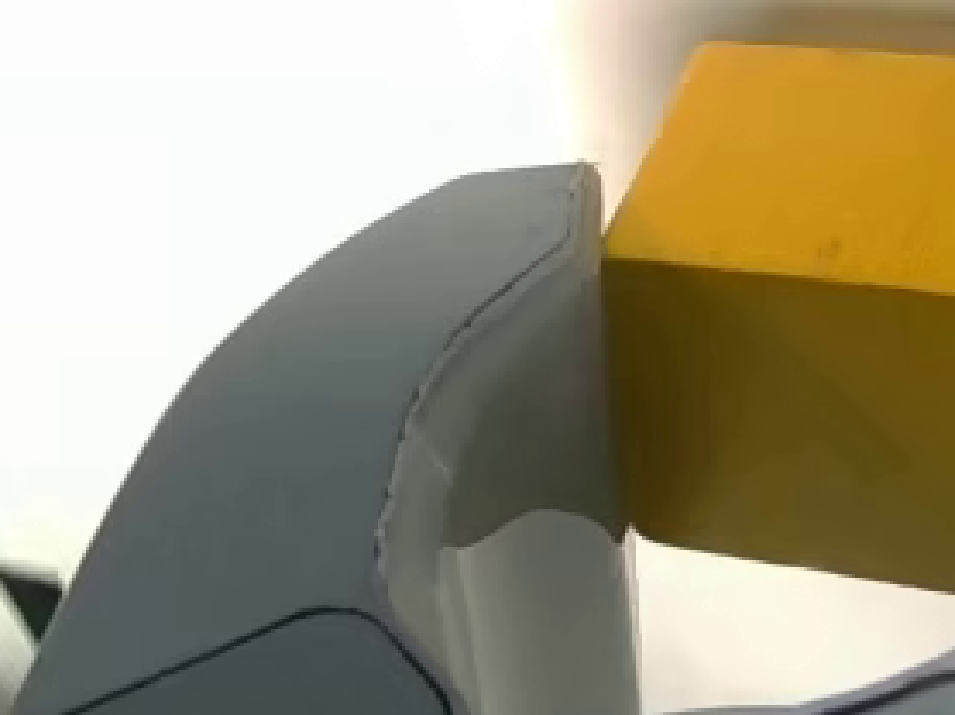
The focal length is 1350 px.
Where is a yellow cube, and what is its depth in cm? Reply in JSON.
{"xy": [833, 390], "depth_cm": 11.1}
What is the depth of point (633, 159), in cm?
18.5
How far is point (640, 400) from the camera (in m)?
0.116
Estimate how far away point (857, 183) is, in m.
0.115
